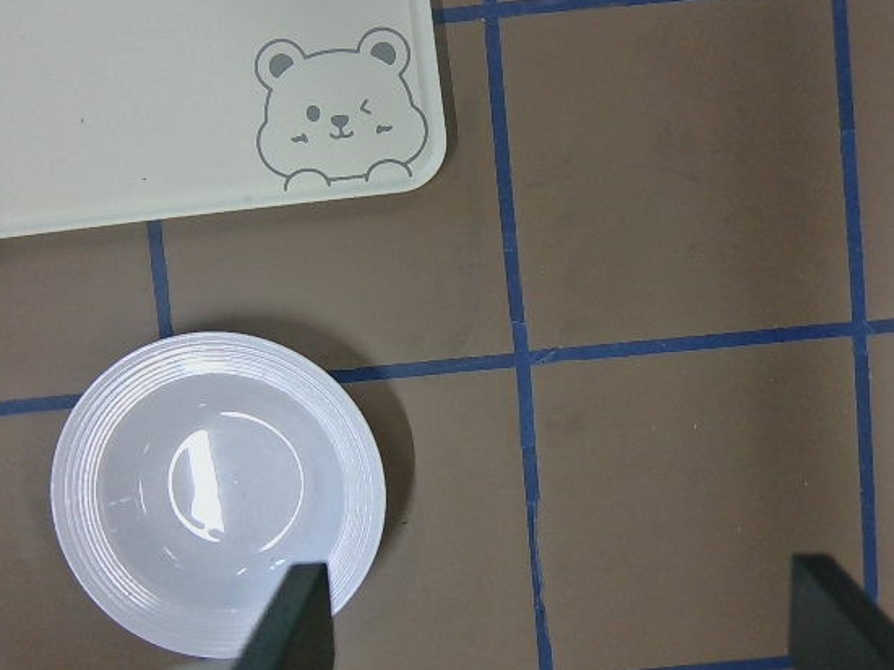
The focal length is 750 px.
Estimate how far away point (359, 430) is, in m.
0.501
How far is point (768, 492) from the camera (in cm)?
54.0
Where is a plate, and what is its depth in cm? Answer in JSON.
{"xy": [216, 464], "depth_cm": 52.8}
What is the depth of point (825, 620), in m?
0.131
